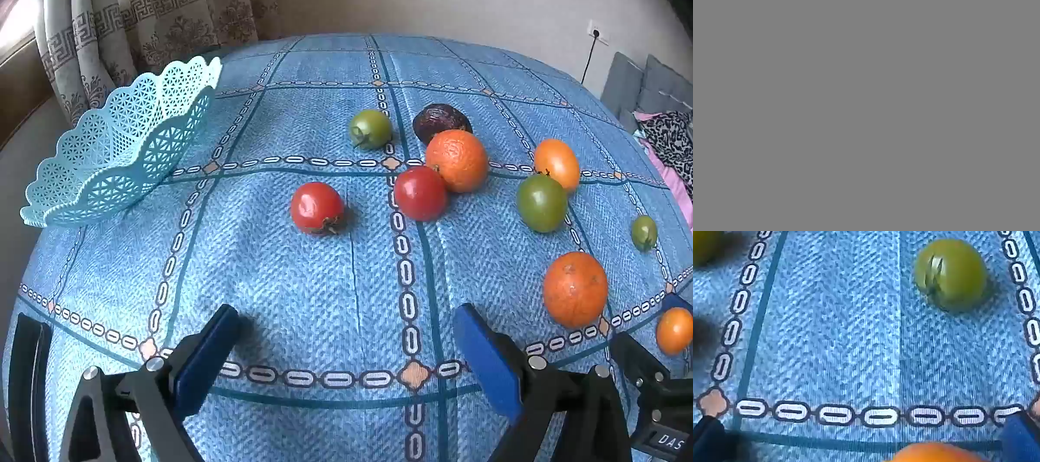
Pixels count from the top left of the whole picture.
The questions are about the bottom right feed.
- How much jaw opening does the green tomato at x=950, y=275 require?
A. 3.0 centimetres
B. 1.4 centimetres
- A. 3.0 centimetres
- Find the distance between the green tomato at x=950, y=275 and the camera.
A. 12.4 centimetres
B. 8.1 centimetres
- A. 12.4 centimetres
